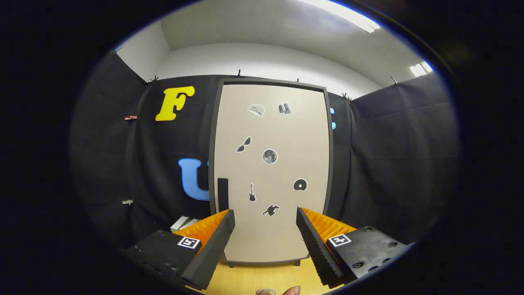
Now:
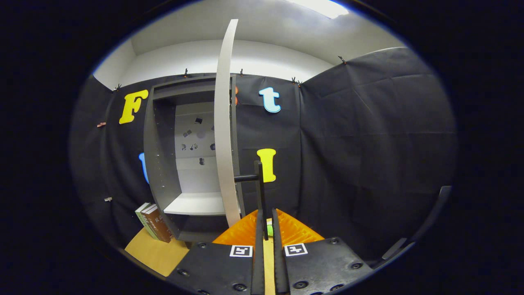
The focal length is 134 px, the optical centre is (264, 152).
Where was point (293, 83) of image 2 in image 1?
[344, 100]
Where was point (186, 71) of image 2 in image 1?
[239, 72]
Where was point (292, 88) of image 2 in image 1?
[343, 104]
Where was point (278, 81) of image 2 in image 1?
[331, 96]
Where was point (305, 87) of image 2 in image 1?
[356, 105]
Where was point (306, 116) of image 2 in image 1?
[357, 134]
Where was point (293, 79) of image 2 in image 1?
[344, 95]
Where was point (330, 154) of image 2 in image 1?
[379, 174]
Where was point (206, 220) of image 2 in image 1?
hidden
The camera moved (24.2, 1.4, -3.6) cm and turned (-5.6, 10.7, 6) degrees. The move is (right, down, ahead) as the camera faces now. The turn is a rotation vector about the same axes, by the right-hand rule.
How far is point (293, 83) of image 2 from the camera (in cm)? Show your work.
Same point in image 1: (344, 100)
Lens distortion: too large to triangulate
Estimated depth: about 117.3 cm
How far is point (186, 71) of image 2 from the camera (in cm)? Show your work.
Same point in image 1: (239, 72)
Lens distortion: too large to triangulate
Estimated depth: about 83.9 cm
